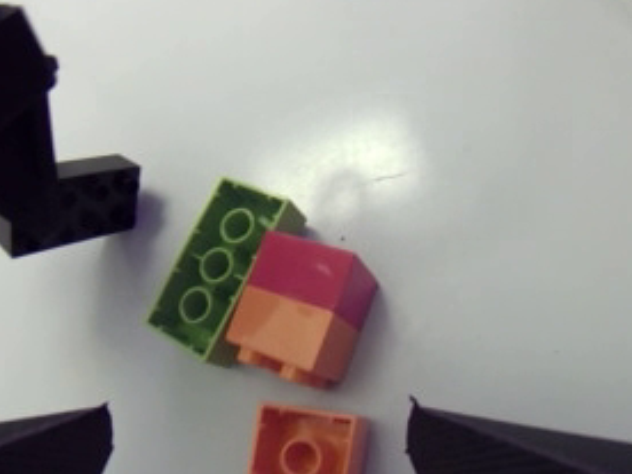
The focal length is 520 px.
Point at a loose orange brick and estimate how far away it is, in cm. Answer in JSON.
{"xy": [305, 461], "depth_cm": 15.5}
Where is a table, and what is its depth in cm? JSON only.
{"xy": [509, 95], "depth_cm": 17.4}
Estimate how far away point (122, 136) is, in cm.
25.8
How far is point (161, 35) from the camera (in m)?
0.272
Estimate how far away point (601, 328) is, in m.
0.140
